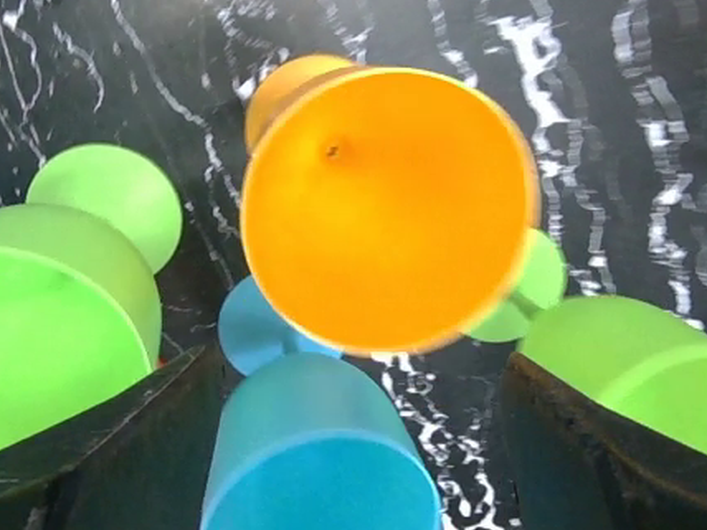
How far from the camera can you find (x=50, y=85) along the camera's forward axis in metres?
0.30

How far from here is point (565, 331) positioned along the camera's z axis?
25.8cm

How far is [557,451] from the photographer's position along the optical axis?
0.10 meters

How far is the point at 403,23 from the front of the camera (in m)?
0.32

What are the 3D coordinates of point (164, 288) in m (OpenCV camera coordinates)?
(-0.100, 0.012, 0.346)

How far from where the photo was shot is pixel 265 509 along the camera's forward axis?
0.838 feet

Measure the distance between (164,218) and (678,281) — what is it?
310mm

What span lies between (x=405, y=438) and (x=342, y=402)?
0.02 meters

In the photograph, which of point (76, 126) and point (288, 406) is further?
point (76, 126)

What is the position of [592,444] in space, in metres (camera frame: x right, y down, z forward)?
(0.032, 0.024, 0.087)

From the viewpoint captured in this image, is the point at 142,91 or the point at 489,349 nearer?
the point at 142,91

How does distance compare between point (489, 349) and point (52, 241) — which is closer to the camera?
point (52, 241)

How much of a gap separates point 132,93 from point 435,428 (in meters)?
0.26

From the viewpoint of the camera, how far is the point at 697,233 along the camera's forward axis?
391 mm

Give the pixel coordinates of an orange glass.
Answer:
(387, 207)

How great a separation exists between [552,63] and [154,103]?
0.20m

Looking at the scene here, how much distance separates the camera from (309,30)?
31.3 centimetres

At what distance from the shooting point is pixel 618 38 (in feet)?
1.12
